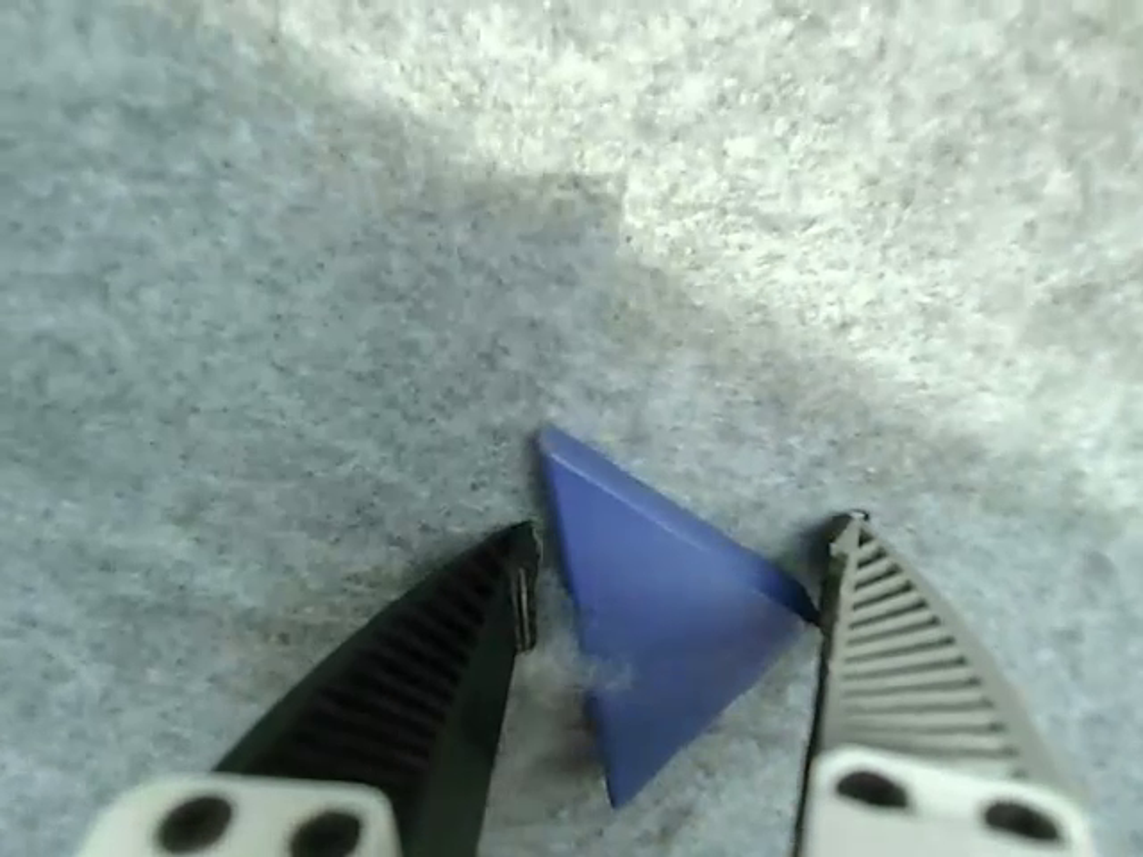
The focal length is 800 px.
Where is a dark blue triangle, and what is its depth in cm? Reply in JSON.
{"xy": [668, 616], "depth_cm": 11.6}
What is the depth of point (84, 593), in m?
0.12
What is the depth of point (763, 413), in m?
0.11
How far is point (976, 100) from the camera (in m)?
0.09
